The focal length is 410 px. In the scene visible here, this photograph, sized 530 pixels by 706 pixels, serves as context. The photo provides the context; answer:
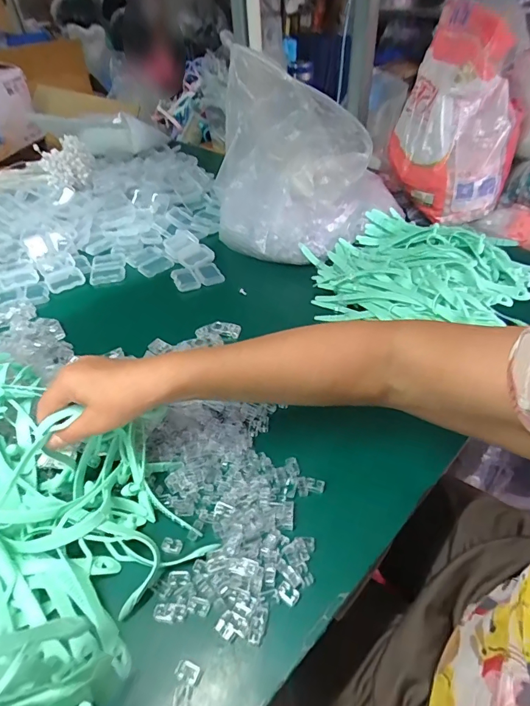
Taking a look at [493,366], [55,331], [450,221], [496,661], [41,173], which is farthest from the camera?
[41,173]

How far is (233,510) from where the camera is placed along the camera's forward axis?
0.38 metres

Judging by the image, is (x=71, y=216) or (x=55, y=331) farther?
(x=71, y=216)

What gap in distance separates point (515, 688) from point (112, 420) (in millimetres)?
340

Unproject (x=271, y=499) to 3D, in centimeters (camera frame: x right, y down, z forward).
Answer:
(0.6, 13.5, 38.2)

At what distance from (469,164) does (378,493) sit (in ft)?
1.82

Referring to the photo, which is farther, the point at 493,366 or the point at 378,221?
the point at 378,221

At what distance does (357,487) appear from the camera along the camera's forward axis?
0.39 metres

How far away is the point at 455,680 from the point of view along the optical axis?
1.155 feet

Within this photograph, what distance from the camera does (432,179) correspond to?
69.0cm

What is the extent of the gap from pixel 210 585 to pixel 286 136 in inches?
25.62

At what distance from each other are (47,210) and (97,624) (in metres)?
0.73

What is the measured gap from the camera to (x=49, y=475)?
411 mm

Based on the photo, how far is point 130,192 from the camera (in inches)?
35.06

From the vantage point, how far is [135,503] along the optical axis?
0.39m

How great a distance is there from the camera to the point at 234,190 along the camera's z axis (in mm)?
722

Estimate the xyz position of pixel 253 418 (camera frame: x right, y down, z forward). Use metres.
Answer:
(-0.013, 0.072, 0.455)

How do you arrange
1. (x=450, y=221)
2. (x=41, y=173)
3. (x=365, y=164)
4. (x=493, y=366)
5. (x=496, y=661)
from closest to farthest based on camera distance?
1. (x=493, y=366)
2. (x=496, y=661)
3. (x=365, y=164)
4. (x=450, y=221)
5. (x=41, y=173)

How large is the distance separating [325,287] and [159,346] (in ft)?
0.83

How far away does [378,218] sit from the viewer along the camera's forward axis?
2.292 ft

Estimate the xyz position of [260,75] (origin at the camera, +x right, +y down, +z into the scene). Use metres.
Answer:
(-0.007, -0.443, 0.661)

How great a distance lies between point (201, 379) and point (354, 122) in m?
0.58

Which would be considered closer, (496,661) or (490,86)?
(496,661)
